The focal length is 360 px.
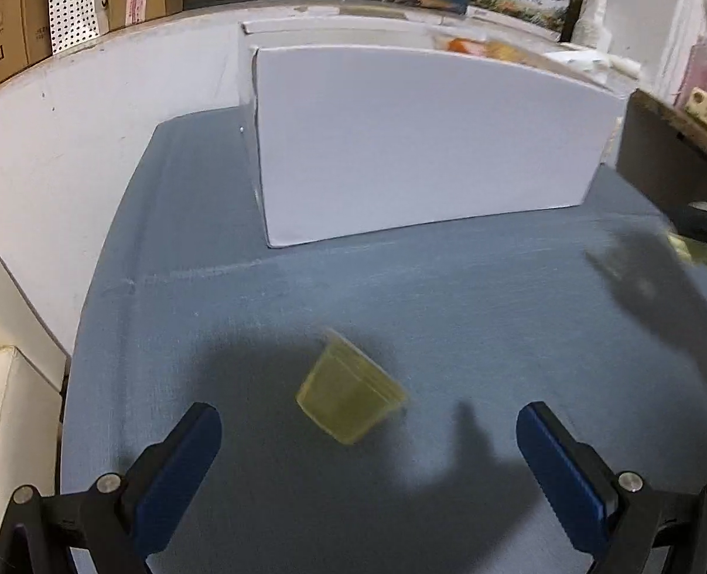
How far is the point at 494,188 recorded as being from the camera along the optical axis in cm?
23.8

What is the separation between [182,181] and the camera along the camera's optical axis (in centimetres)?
26.9

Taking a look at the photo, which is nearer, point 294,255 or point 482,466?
point 482,466

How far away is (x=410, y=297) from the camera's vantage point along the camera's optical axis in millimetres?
197

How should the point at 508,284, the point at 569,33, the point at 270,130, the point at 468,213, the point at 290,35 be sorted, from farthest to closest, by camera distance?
1. the point at 569,33
2. the point at 290,35
3. the point at 468,213
4. the point at 508,284
5. the point at 270,130

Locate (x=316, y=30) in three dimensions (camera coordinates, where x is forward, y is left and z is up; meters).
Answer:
(0.285, 0.039, 0.251)

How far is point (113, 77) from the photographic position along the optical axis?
0.32 meters

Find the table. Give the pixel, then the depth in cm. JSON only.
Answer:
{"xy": [435, 306], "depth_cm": 19.4}

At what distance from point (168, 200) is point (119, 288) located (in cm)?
9.3

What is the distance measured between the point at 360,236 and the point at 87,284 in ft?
1.85

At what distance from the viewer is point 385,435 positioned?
14.3 cm

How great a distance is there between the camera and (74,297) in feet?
1.73

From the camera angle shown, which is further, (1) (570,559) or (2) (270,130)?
(2) (270,130)

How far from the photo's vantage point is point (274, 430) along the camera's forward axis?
0.14 meters

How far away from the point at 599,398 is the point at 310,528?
6.30 inches

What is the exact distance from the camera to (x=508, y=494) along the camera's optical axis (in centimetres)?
12.5

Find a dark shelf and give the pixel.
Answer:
[687, 158]

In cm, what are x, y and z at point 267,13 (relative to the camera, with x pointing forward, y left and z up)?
(32.6, 10.6, 32.3)

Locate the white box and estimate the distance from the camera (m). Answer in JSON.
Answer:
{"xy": [424, 146], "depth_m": 0.195}

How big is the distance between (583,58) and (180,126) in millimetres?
493
